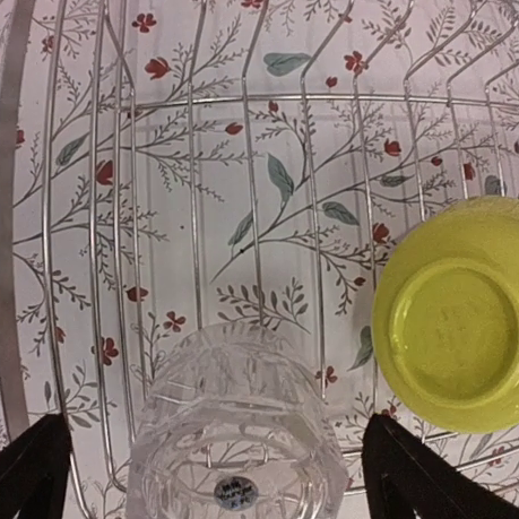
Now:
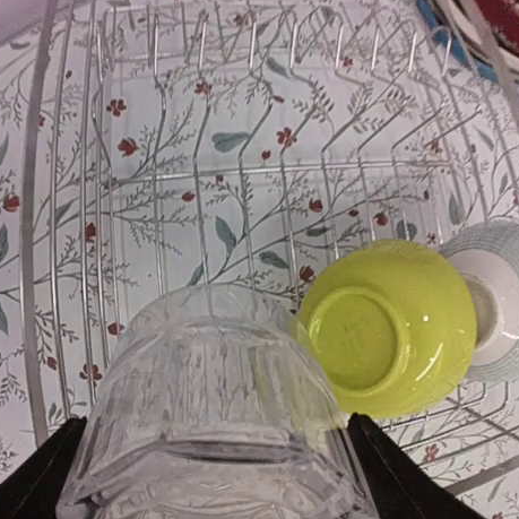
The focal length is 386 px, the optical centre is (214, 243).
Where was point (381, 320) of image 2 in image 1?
[497, 308]
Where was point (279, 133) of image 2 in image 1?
[347, 58]
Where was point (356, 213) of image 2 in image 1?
[440, 161]
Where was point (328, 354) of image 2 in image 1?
[417, 347]
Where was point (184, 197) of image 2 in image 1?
[229, 129]
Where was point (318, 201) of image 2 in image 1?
[395, 143]
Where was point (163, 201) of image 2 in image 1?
[201, 134]
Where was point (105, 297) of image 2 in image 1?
[124, 254]
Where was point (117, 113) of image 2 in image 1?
[144, 29]
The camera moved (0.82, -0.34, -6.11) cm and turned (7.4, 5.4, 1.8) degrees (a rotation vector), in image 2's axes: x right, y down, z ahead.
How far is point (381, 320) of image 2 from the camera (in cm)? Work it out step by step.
In image 1: (497, 308)
Lens distortion: too large to triangulate
Estimated depth ≈ 17.7 cm
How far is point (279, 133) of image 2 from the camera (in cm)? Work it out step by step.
In image 1: (347, 58)
Lens distortion: too large to triangulate
Estimated depth ≈ 30.0 cm
